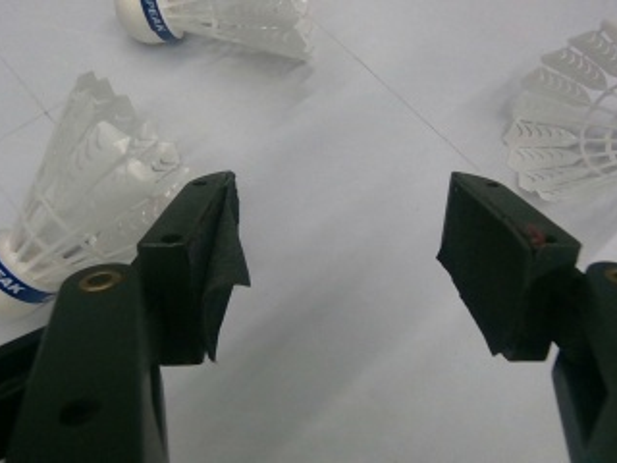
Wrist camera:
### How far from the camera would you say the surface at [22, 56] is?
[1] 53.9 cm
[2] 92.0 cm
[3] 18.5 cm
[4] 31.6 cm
[3]

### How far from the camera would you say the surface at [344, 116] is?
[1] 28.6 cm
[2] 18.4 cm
[2]

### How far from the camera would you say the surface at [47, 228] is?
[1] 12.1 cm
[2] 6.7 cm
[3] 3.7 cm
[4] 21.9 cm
[1]

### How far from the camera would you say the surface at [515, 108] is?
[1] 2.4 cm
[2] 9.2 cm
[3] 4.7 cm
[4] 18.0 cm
[4]

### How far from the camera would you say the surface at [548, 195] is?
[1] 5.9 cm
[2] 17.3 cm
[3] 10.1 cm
[2]

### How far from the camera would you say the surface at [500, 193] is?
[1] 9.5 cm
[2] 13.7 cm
[1]

